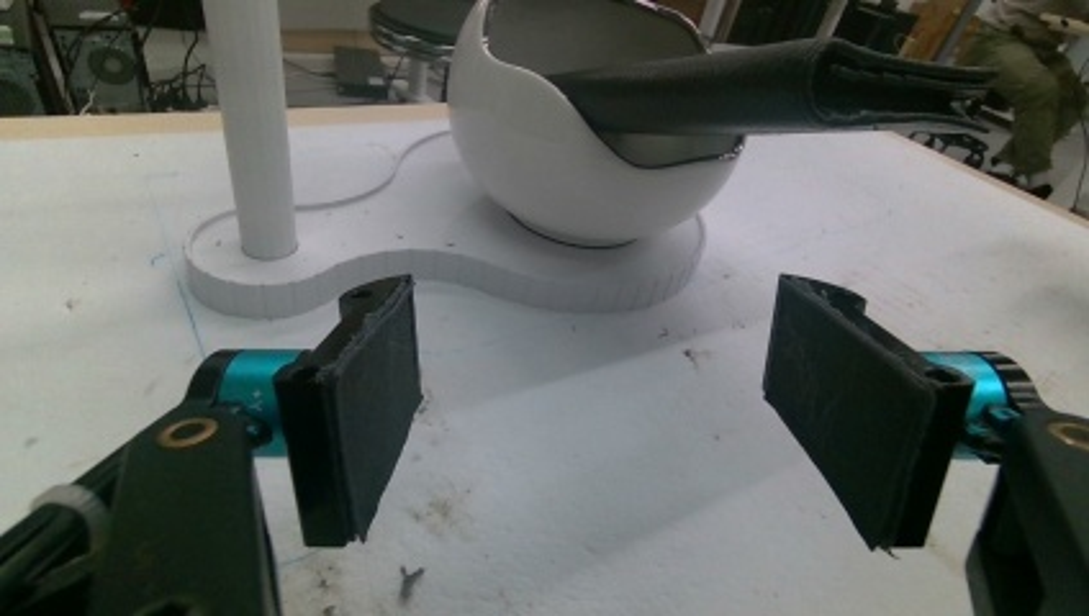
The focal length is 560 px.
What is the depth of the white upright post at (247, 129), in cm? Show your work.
Actual span ≈ 1.9 cm
Opposite edges: (225, 132), (286, 126)
Span in pixels = sqrt((286 - 225)^2 + (132 - 126)^2) = 61 px
Depth = focal length * actual span / span in pixels = 560 * 1.9 / 61 = 17.4 cm
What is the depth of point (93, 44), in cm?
118.4
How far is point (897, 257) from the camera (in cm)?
35.6
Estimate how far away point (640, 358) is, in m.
0.231
